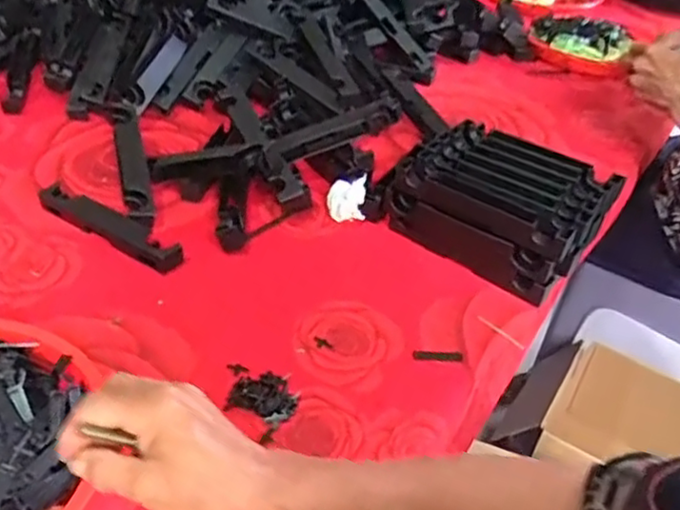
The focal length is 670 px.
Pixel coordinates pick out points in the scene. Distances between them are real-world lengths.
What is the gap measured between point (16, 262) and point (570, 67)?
0.962m

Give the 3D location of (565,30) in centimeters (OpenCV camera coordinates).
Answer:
(40.1, -39.9, 120.8)

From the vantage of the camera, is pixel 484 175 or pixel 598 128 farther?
pixel 598 128

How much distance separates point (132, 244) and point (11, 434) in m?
0.318

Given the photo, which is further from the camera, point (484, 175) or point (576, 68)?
point (576, 68)

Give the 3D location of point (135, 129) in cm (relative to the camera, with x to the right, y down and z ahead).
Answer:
(-25.5, -15.6, 83.3)

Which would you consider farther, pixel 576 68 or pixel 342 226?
pixel 576 68

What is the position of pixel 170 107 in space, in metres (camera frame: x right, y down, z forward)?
(-0.252, -0.219, 0.998)

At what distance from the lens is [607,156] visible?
41.45 inches

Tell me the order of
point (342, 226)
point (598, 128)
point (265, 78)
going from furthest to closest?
point (598, 128) → point (265, 78) → point (342, 226)

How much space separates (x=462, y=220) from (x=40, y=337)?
0.431 metres

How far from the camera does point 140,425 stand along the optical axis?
35.0cm

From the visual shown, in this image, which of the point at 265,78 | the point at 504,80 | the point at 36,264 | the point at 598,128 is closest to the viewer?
the point at 36,264

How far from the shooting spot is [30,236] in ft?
2.399

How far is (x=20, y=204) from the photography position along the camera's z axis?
0.779 metres

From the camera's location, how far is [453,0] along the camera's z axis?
3.991 feet

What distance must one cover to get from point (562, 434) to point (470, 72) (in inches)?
26.07

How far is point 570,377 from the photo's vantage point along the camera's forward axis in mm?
1152

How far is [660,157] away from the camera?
3.530 ft

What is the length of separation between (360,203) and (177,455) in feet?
1.564

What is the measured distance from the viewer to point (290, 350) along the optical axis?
618mm

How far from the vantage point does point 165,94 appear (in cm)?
99.6

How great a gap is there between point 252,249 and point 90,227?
0.182 meters
